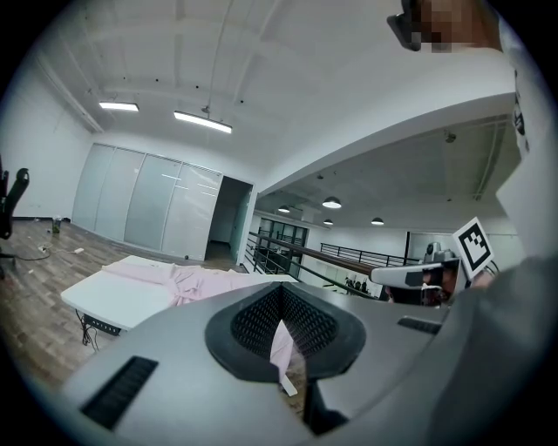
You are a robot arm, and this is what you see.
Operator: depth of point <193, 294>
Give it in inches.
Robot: 20.9 in.
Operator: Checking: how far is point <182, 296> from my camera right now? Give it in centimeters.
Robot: 48.4 cm.
